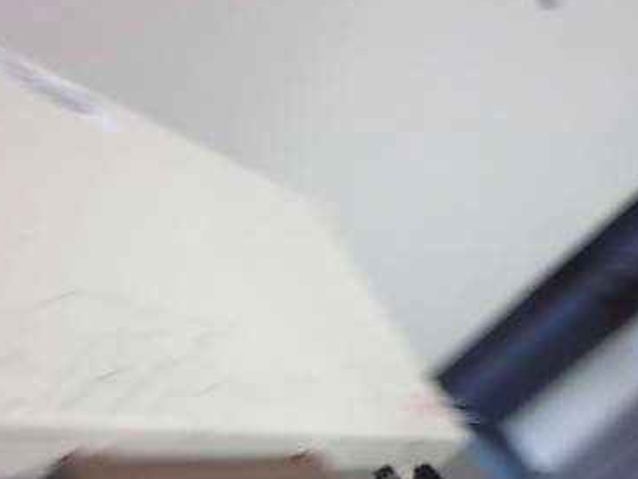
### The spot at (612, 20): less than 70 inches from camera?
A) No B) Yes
B)

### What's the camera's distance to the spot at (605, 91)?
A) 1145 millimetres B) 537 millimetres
A)

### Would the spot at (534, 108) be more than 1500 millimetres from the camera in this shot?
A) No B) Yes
A)

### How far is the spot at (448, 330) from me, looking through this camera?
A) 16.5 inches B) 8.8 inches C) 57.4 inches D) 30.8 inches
C)

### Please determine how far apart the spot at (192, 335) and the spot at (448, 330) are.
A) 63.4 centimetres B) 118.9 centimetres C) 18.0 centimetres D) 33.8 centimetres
B)

